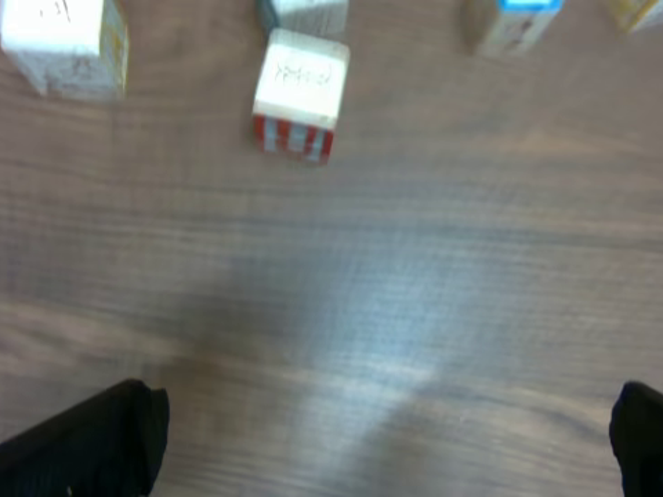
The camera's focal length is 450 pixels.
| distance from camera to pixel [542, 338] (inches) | 7.1 |
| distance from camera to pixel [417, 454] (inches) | 6.4 |
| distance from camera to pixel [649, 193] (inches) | 8.1 |
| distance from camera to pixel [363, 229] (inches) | 7.3 |
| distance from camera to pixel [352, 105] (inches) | 7.9 |
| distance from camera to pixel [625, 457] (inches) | 3.3 |
